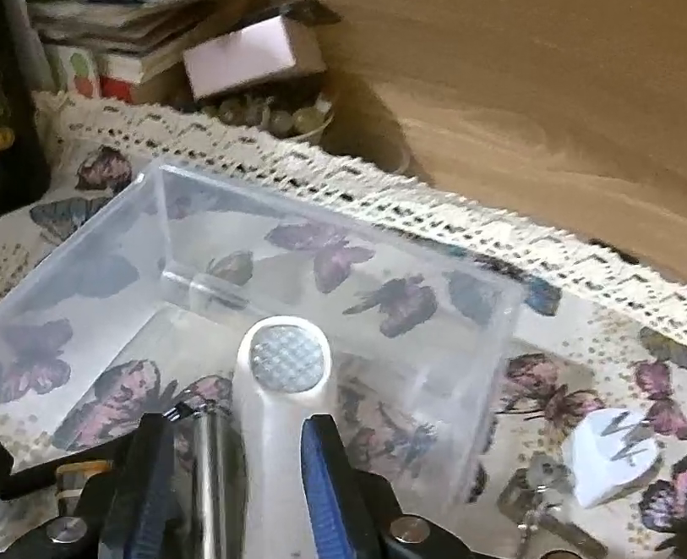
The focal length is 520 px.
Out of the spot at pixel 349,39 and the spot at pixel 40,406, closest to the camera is the spot at pixel 40,406.
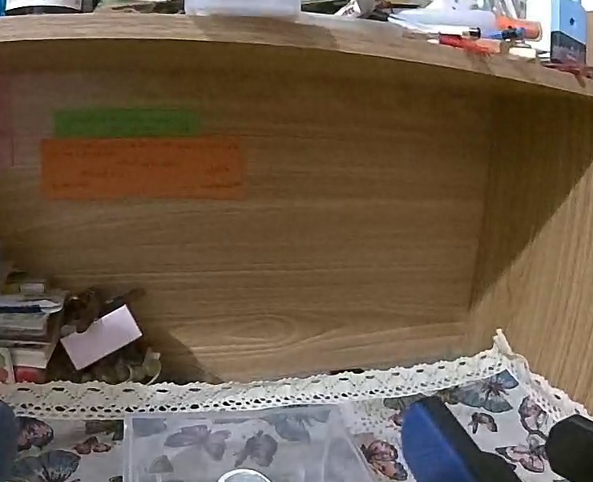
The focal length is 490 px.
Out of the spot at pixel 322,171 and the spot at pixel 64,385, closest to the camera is the spot at pixel 64,385.
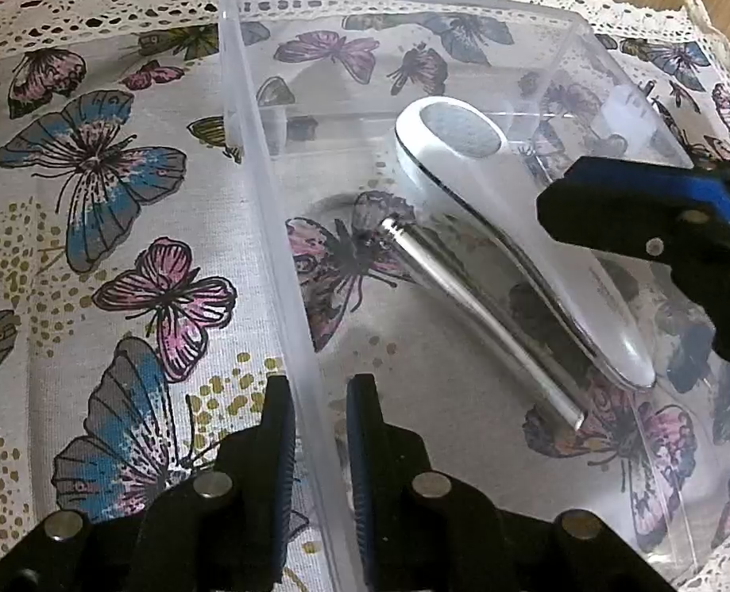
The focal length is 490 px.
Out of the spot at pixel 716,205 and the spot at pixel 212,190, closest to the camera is the spot at pixel 716,205.
